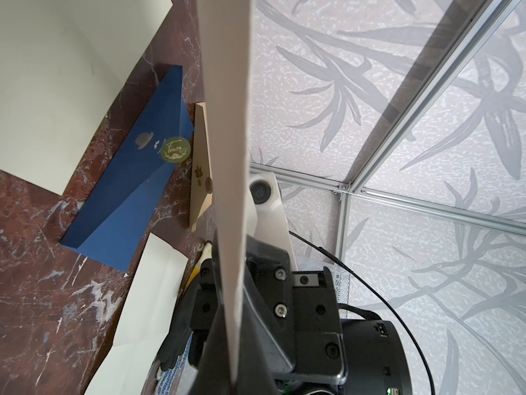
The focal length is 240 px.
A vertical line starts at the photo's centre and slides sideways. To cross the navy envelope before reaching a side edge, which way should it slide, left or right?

left

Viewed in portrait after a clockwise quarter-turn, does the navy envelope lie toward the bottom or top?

top

